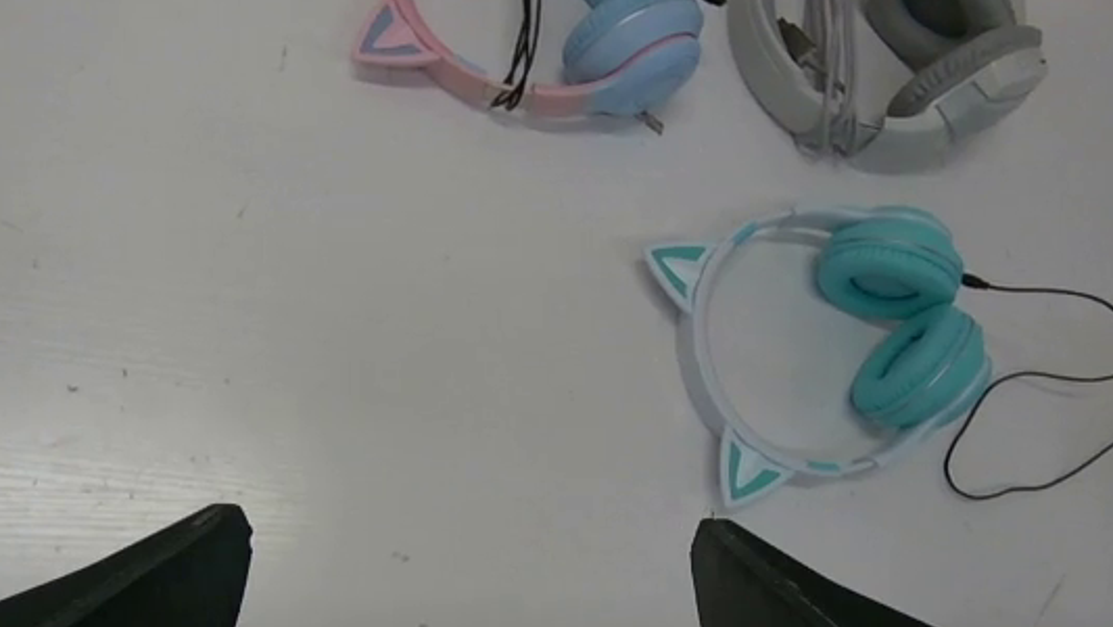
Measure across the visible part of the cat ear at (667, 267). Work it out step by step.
Real size ≈ 3.5 cm
Edge pixels: (645, 259), (696, 277)
Size in pixels = sqrt((696 - 645)^2 + (277 - 259)^2) = 54 px
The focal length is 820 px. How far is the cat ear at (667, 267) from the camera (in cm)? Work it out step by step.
Depth = focal length * real size / size in pixels = 820 * 3.5 / 54 = 53.1 cm
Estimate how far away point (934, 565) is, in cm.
56.0
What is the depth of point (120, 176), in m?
0.44
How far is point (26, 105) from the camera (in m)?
0.43
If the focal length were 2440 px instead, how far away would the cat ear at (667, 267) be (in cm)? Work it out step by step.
Depth = focal length * real size / size in pixels = 2440 * 3.5 / 54 = 158.1 cm
